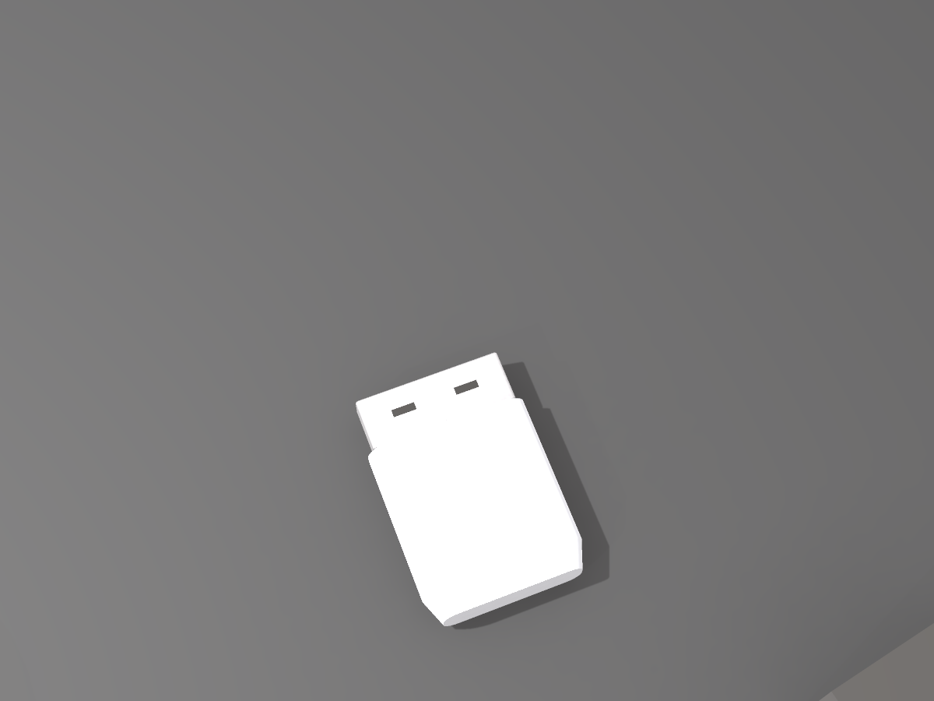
- From the viewpoint of this shot, is the surface at [33, 307] under 70 centimeters away? Answer yes or no.
- yes
- Is the surface at [516, 556] more in the foreground than the surface at [5, 8]? Answer yes or no.
- yes
- Distance of the plug at [469, 491] from the lens in centimeters?
- The plug at [469, 491] has a depth from the camera of 32.2 centimeters.
